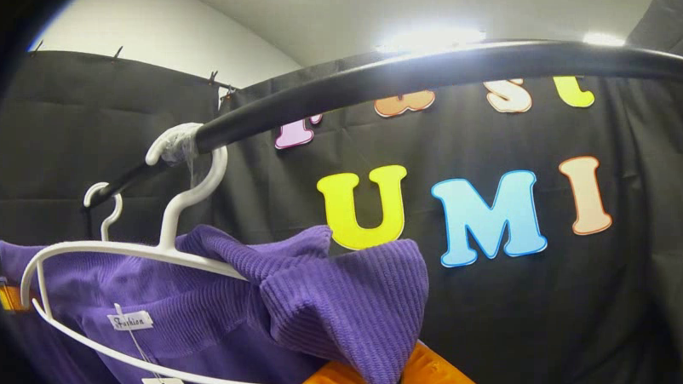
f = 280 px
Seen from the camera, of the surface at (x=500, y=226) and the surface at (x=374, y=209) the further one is the surface at (x=374, y=209).
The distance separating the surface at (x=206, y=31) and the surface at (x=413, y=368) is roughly 267.6 cm.
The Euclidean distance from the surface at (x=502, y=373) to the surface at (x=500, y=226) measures 62.9 cm.
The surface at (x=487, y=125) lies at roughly 88.9 cm from the camera.
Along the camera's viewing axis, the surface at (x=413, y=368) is 9.2 cm out.
